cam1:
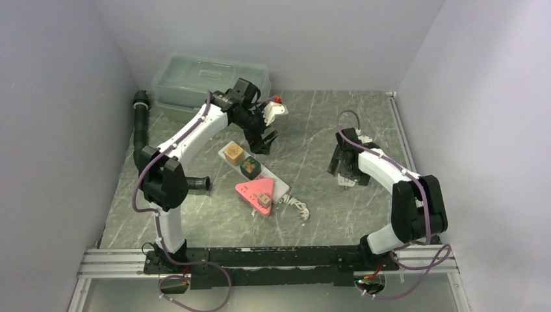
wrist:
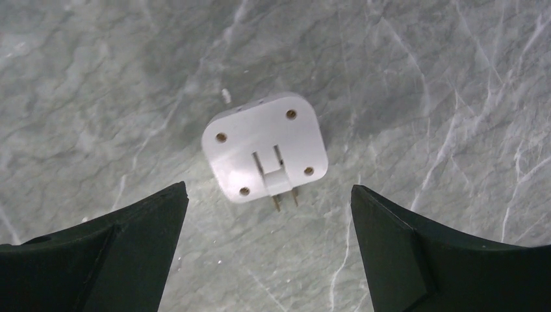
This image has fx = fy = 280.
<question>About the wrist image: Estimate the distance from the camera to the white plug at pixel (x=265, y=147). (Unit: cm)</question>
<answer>15.8</answer>
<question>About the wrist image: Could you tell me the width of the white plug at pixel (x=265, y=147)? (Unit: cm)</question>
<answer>6.6</answer>
